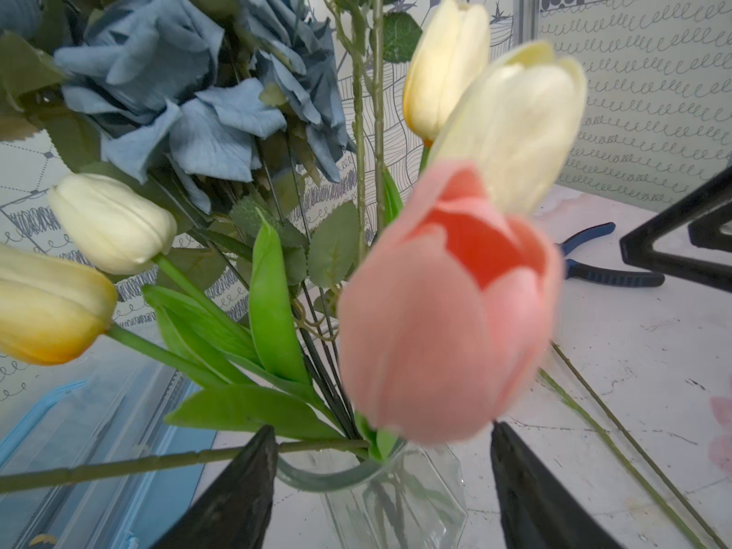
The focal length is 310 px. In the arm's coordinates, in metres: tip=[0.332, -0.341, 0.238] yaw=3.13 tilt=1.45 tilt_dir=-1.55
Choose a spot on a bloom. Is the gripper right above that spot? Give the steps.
Bloom: at (34, 304)
Going straight down, the gripper lands: below the picture
Error right in the picture ~ -0.093 m
Error up in the picture ~ 0.019 m
Picture right, in the arm's axes = (cos(yaw), sin(yaw)) = (cos(3.13), sin(3.13)) = (-1.000, 0.012)
Picture up, in the arm's axes = (-sin(yaw), cos(yaw)) = (-0.012, -1.000)
Move = error right * picture right + error up * picture up = -0.093 * (-1.000, 0.012) + 0.019 * (-0.012, -1.000) = (0.093, -0.020) m
New position = tip + move = (0.332, -0.341) + (0.093, -0.020) = (0.425, -0.361) m
Length of the move = sqrt(0.093**2 + (-0.020)**2) = 0.095 m
Lined up (within 0.02 m)? 0.095 >= 0.02, so no
